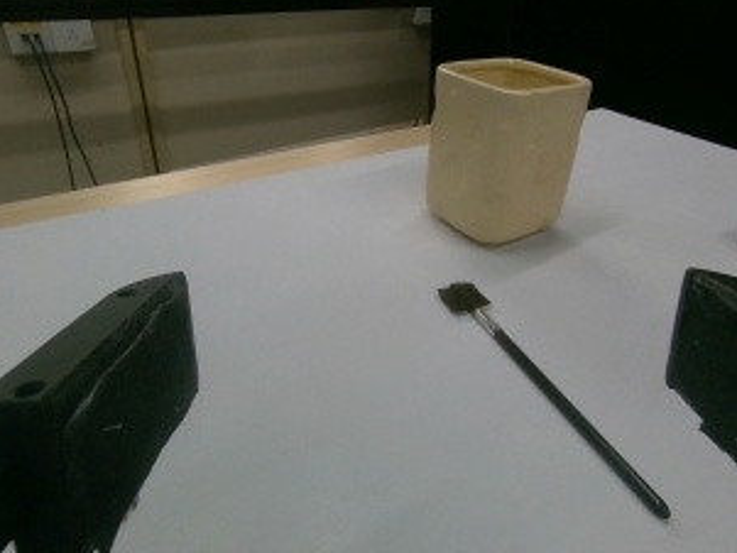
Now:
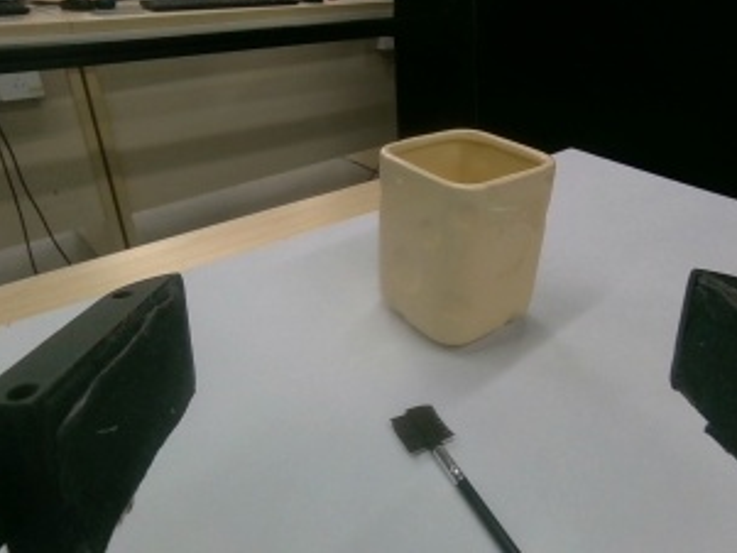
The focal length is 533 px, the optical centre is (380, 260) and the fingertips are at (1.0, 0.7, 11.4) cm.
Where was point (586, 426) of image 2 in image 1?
[606, 307]
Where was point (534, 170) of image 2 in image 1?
[573, 86]
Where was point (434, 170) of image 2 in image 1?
[486, 81]
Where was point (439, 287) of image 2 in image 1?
[483, 186]
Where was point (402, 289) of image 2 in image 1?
[448, 193]
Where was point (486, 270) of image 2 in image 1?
[525, 172]
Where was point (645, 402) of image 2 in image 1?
[662, 297]
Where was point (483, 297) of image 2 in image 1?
[521, 199]
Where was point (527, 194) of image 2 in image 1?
[565, 107]
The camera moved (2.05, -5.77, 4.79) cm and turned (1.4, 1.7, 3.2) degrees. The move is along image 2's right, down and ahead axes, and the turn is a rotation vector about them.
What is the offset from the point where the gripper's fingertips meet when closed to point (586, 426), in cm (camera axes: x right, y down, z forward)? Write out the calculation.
Match in image 1: (606, 307)
Lens distortion: small
Corrected for the turn = (606, 307) rotated by (-1.4, -1.7, -3.2) degrees = (591, 307)
Disparity in y = 307 − 426 = -119 px
Pixels from centre = 307 − 260 = 47 px
Depth = (focal length × move down − pixels from centre × move ahead) / disparity = (533 × (-5.77) − 47 × 4.79) / (-119) = (-3075.41 − 225.13) / (-119) = -3300.54 / (-119) = 27.7 cm
Right of the camera = (x − centre x) × depth / focal length = (586 − 380) × 27.7 / 533 = 10.7 cm
Down from the camera = (y − centre y) × depth / focal length = (426 − 260) × 27.7 / 533 = 8.6 cm
From the fingertips = (right, down, depth) − fingertips = (10.7, 8.6, 27.7) − (1.0, 0.7, 11.4) = (9.7, 7.9, 16.3) cm
Between the fingers? no
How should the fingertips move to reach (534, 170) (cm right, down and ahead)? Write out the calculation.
Match in image 1: (573, 86)
Lens distortion: small
Corrected for the turn = (573, 86) rotated by (-1.4, -1.7, -3.2) degrees = (544, 92)
Disparity in y = 92 − 170 = -78 px
Pixels from centre = 92 − 260 = -168 px
Depth = (focal length × move down − pixels from centre × move ahead) / disparity = (533 × (-5.77) − (-168) × 4.79) / (-78) = (-3075.41 − (-804.72)) / (-78) = -2270.69 / (-78) = 29.1 cm
Right of the camera = (x − centre x) × depth / focal length = (534 − 380) × 29.1 / 533 = 8.4 cm
Down from the camera = (y − centre y) × depth / focal length = (170 − 260) × 29.1 / 533 = -4.9 cm
From the fingertips = (right, down, depth) − fingertips = (8.4, -4.9, 29.1) − (1.0, 0.7, 11.4) = (7.4, -5.6, 17.7) cm
Between the fingers? no
